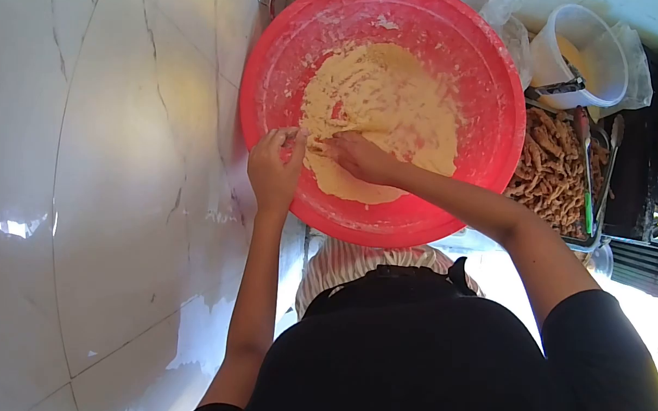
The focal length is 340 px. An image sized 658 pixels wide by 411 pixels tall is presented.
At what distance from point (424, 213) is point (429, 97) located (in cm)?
25.1

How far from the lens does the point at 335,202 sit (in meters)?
0.572

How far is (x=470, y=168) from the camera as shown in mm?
551

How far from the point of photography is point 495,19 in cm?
47.4

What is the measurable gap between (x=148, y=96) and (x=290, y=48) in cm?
33.8

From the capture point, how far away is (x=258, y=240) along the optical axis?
1.449 ft

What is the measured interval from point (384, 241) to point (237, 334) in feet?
0.797

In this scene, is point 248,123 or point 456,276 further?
point 248,123

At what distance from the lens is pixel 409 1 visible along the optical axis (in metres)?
0.487

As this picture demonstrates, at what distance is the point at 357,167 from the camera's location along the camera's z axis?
21.46 inches

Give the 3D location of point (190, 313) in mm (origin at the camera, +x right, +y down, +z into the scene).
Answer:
(-179, 137, 387)

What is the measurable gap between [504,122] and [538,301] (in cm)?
33.0

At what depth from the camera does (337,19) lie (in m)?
0.535

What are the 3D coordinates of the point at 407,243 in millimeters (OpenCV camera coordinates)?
(114, 55, 472)

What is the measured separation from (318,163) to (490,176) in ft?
1.007

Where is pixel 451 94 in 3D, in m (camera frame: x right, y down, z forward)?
(0.241, -0.222, 0.608)

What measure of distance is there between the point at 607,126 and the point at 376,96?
570 millimetres

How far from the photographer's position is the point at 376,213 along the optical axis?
56.8 centimetres

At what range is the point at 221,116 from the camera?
43.9cm
